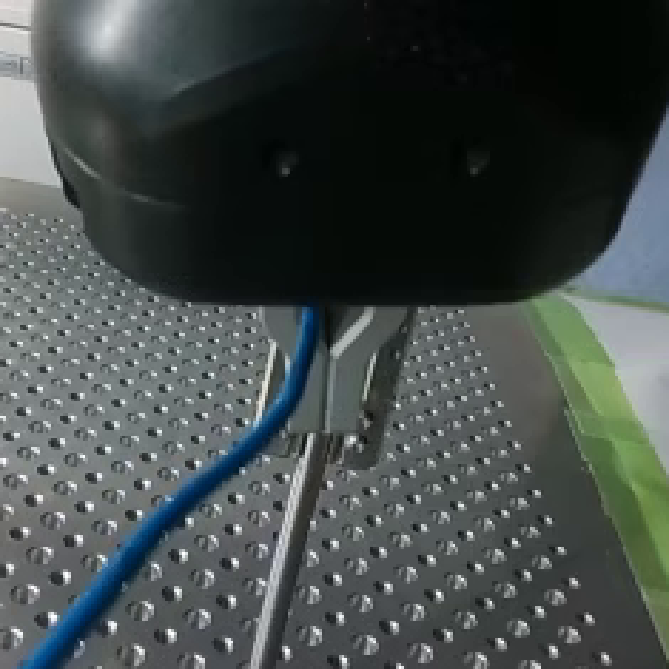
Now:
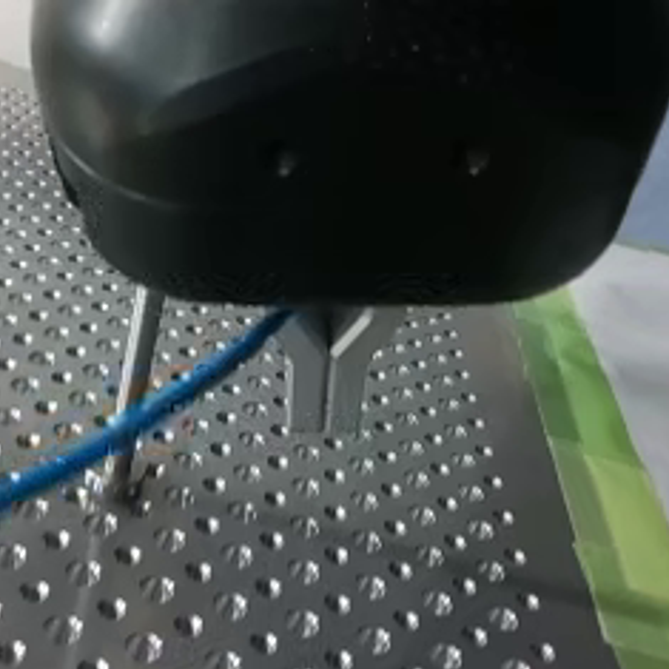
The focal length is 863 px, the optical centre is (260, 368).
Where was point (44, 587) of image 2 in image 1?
out of view
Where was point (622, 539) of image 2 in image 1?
out of view
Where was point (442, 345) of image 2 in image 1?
[518, 486]
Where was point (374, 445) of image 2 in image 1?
[478, 632]
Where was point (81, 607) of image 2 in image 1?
out of view
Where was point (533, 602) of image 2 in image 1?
out of view
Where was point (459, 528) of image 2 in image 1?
out of view
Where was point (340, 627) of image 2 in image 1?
out of view
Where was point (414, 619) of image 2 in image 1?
out of view
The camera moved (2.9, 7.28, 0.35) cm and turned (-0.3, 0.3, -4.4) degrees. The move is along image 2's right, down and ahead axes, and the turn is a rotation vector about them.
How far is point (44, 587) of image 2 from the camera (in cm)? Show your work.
Match in image 1: out of view, so can't triangulate
Depth by eye ≈ 22.1 cm
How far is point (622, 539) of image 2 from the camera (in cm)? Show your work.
Match in image 1: out of view, so can't triangulate
Depth by eye ≈ 30.4 cm
